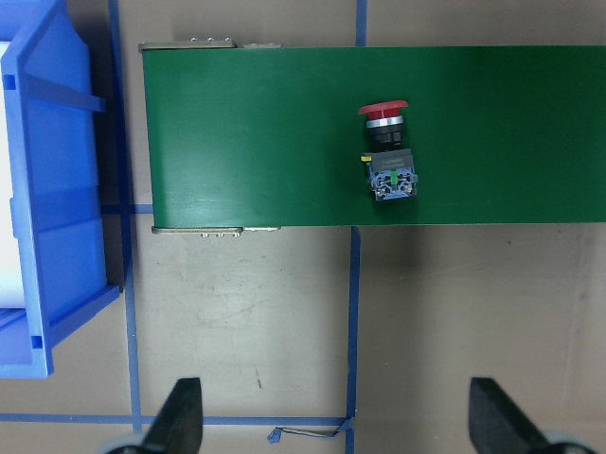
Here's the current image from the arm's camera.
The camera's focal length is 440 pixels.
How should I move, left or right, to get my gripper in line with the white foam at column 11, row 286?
Left for the white foam at column 11, row 286.
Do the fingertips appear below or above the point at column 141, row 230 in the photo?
In the photo, the fingertips are below the point at column 141, row 230.
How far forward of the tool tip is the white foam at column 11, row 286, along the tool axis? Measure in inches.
Around 10.8 in to go.
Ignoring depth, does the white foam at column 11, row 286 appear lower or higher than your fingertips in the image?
The white foam at column 11, row 286 is higher in the image.
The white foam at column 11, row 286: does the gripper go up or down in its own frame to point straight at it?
Shift down.
